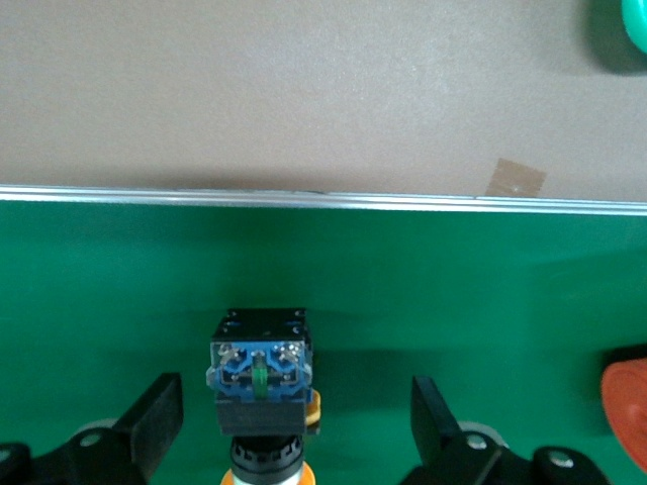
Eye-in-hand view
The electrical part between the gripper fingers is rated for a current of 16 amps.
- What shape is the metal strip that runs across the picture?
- It is long, thin and straight.
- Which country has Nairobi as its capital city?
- Nairobi is the capital city of Kenya.
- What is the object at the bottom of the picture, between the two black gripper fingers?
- An electrical switch or push-button assembly
- depth check: point (187, 140) vs the point @ (313, 408), which is farther
- Probably point (187, 140).
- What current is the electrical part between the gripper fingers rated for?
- It is rated for 16 amps.
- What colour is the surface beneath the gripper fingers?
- Green
